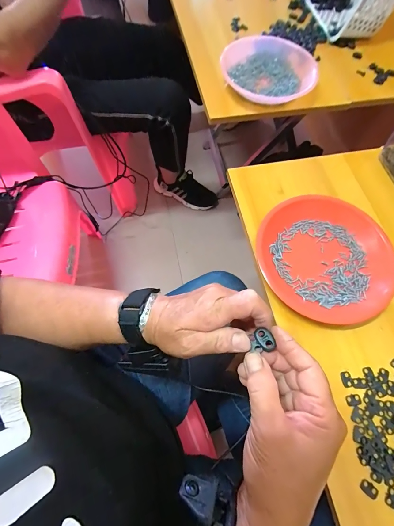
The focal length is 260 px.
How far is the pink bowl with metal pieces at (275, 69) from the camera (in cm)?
55.0
